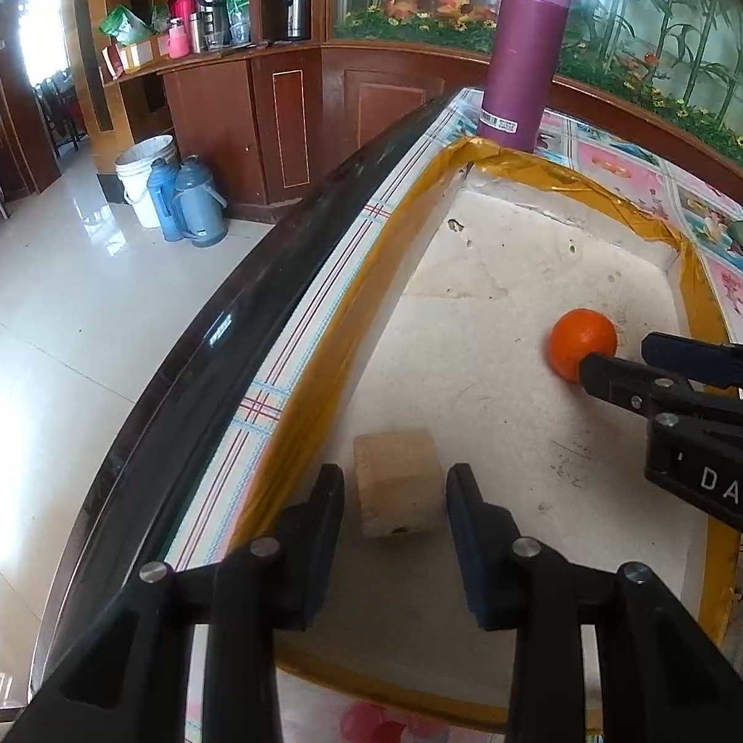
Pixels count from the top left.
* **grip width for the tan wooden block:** 2.7 centimetres.
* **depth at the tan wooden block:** 10.9 centimetres.
